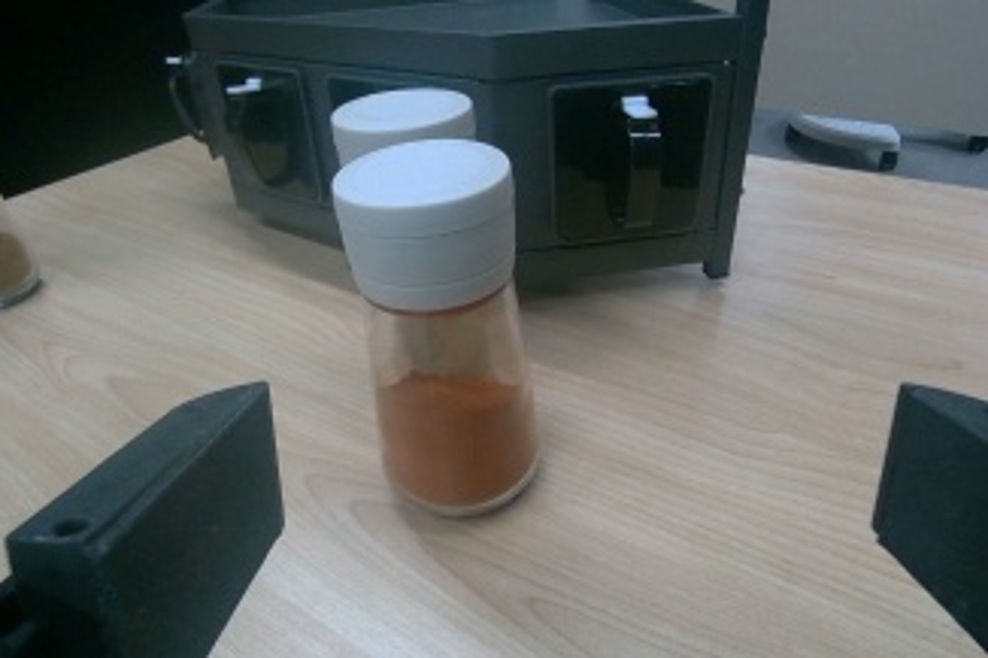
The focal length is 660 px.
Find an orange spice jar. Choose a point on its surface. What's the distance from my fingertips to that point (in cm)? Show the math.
Where the fingertips would meet: at (568, 404), depth ≈ 11.2 cm
Orange spice jar: at (425, 189), depth ≈ 21.5 cm
Ahead = object depth − fingertip depth = 21.5 − 11.2 = 10.3 cm
Right of the fingertips ≈ -3.8 cm
Down from the fingertips ≈ -6.4 cm
Total distance = √(ahead² + right² + down²) = √(10.3² + (-3.8)² + (-6.4)²) = 12.7 cm
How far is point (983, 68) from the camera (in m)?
1.37
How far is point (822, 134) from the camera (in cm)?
209.0
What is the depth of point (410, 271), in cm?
21.9
